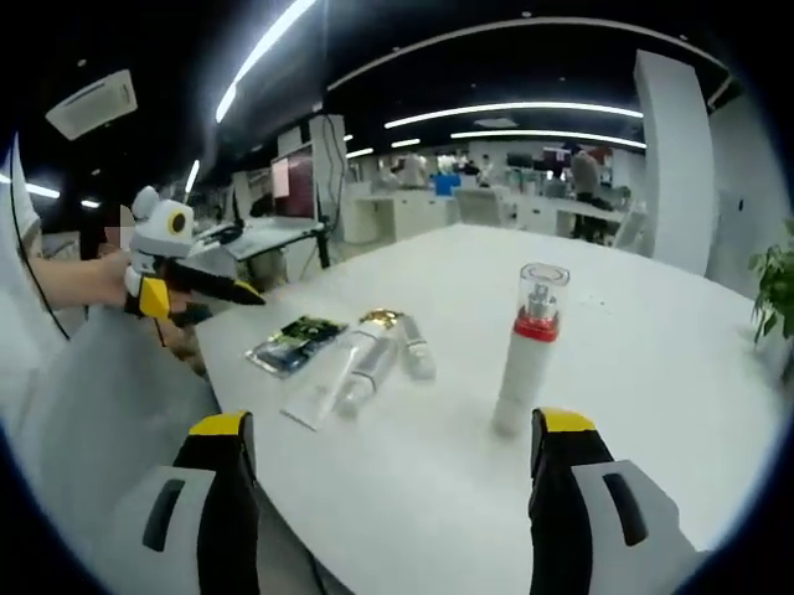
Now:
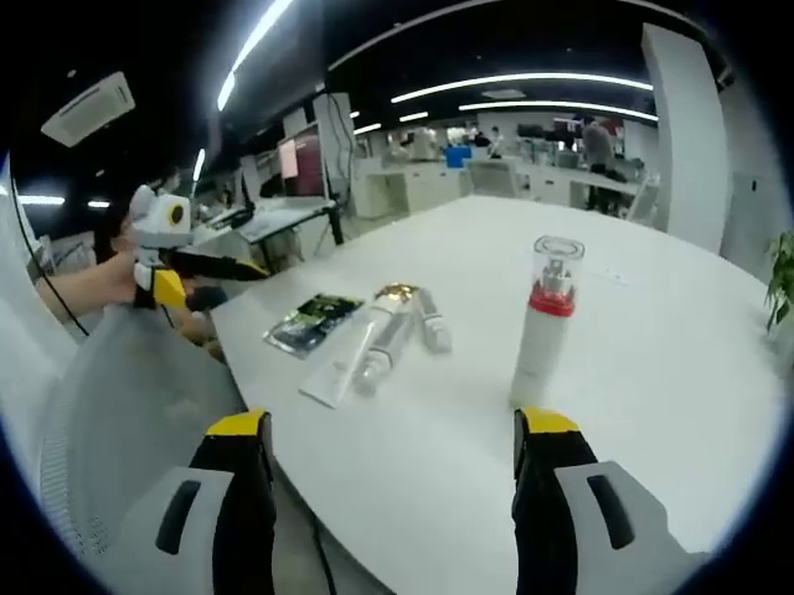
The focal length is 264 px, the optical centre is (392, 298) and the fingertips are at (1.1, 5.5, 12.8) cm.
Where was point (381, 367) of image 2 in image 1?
[364, 391]
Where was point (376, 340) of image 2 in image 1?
[359, 364]
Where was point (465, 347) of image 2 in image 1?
[449, 374]
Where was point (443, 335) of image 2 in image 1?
[426, 361]
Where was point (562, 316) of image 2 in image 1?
[547, 341]
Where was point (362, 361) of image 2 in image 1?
[345, 384]
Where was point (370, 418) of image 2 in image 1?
[351, 441]
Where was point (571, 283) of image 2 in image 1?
[556, 308]
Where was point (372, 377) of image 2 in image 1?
[355, 400]
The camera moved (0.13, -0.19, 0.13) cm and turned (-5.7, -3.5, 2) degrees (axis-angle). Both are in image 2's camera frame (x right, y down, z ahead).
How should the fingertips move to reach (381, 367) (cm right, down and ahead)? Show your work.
In image 1: (364, 391)
Lens distortion: small
With the camera's turn undone = (364, 391) rotated by (5.7, 3.5, -2) degrees = (384, 363)
Shift in y = 363 − 367 = -4 px, too small to triangulate
Depth by eye ≈ 30.1 cm
Right of the camera = (x − centre x) × depth / focal length = (381 − 392) × 30.1 / 264 = -1.3 cm
Down from the camera = (y − centre y) × depth / focal length = (367 − 298) × 30.1 / 264 = 7.9 cm
From the fingertips = (right, down, depth) − fingertips = (-1.3, 7.9, 30.1) − (1.1, 5.5, 12.8) = (-2.4, 2.4, 17.3) cm
If I closed now, would that point be between the fingertips? no
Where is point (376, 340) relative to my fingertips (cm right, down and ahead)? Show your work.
In image 1: (359, 364)
Lens distortion: small
With the camera's turn undone = (359, 364) rotated by (5.7, 3.5, -2) degrees = (378, 337)
Shift in y = 337 − 340 = -3 px, too small to triangulate
Depth by eye ≈ 32.9 cm
Right of the camera = (x − centre x) × depth / focal length = (376 − 392) × 32.9 / 264 = -2.0 cm
Down from the camera = (y − centre y) × depth / focal length = (340 − 298) × 32.9 / 264 = 5.2 cm
From the fingertips = (right, down, depth) − fingertips = (-2.0, 5.2, 32.9) − (1.1, 5.5, 12.8) = (-3.1, -0.3, 20.1) cm
If I closed now, would that point be between the fingertips? no
